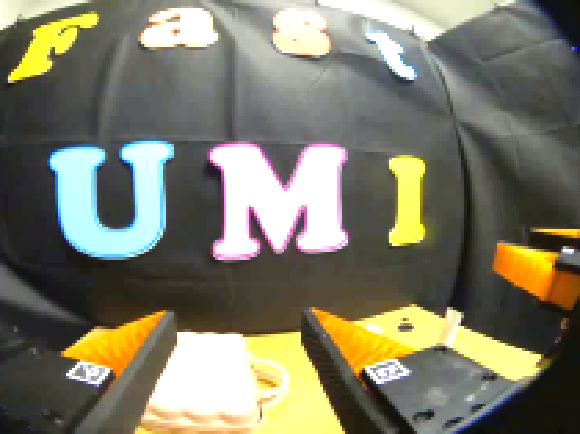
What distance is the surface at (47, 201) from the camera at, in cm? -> about 45.8 centimeters
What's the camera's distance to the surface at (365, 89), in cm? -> about 70.8 centimeters
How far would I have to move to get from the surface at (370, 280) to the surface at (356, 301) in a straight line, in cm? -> about 8.6 centimeters
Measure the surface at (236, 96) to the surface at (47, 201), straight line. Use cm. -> about 61.5 centimeters
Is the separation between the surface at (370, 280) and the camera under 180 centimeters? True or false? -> true
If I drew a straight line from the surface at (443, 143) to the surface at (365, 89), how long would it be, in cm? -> about 38.2 centimeters
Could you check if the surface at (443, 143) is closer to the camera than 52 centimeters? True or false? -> false
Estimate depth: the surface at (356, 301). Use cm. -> about 76.5 centimeters
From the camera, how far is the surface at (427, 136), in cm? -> about 78.2 centimeters
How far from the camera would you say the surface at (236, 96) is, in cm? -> about 59.5 centimeters
